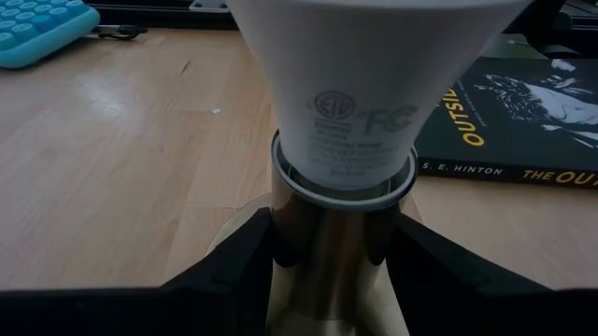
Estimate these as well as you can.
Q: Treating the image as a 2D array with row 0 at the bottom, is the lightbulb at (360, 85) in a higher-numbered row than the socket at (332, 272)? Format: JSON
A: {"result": "yes"}
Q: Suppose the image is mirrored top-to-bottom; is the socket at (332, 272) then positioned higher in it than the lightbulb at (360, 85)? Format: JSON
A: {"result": "yes"}
